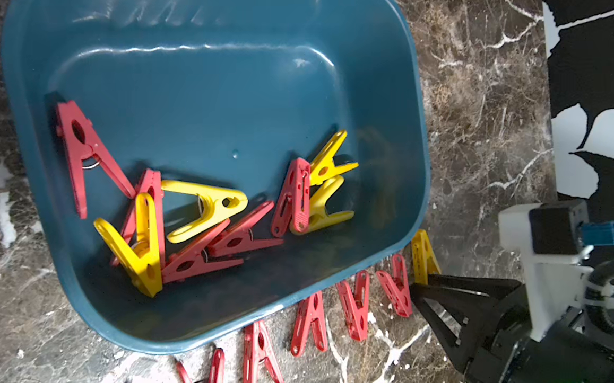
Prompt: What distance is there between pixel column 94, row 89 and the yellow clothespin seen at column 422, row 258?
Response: Roughly 0.309 m

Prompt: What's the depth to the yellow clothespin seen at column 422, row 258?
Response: Roughly 0.363 m

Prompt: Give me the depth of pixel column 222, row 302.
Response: Roughly 0.186 m

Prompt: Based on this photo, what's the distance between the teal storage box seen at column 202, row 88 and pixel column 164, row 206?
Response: Roughly 0.076 m

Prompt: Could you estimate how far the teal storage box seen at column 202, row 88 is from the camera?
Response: Roughly 0.231 m

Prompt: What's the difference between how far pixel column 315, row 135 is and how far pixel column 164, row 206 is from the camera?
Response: Roughly 0.084 m

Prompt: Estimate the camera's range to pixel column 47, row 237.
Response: Roughly 0.122 m

